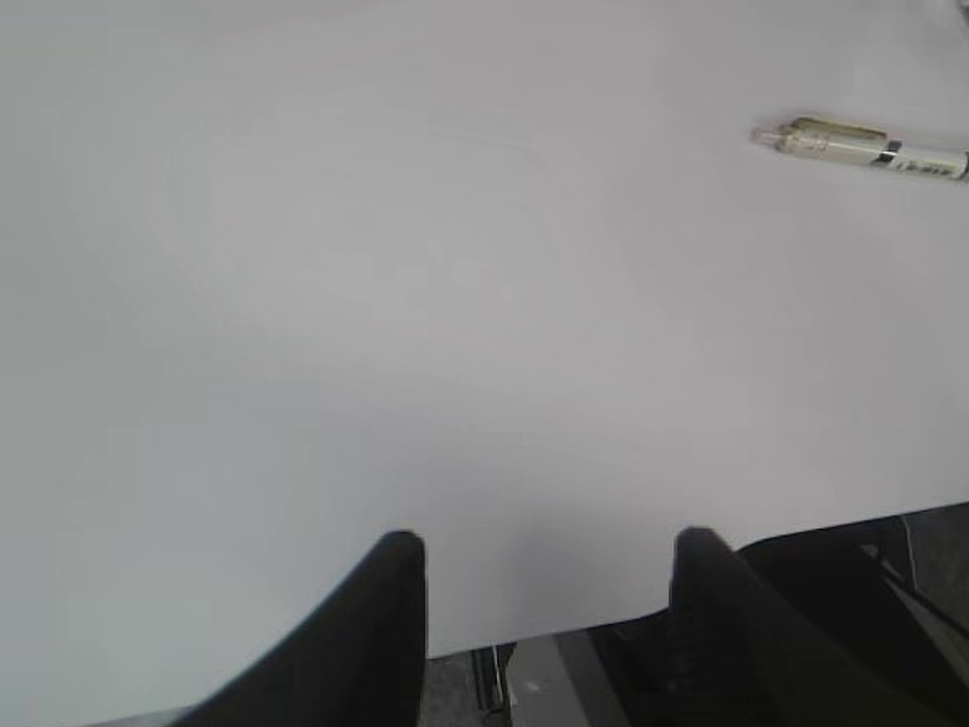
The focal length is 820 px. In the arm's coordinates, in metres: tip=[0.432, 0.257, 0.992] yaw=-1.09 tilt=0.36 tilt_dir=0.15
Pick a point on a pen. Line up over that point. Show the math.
Pen: pixel (809, 137)
Going straight down, the gripper lands at: (478, 430)
Error right in the image ≈ 0.139 m
Error up in the image ≈ 0.125 m
Image right, in the arm's axes = (cos(yaw), sin(yaw)) = (cos(-1.09), sin(-1.09)) = (0.462, -0.887)
Image up, in the arm's axes = (-sin(yaw), cos(yaw)) = (0.887, 0.462)
Move = error right × image right + error up × image up = 0.139 × (0.462, -0.887) + 0.125 × (0.887, 0.462) = (0.175, -0.066) m
New position = tip + move = (0.432, 0.257) + (0.175, -0.066) = (0.607, 0.191) m
Distance to move = √(0.175² + (-0.066)²) = 0.187 m
Lined up before moving (within 0.02 m)? 0.187 ≥ 0.02, so no
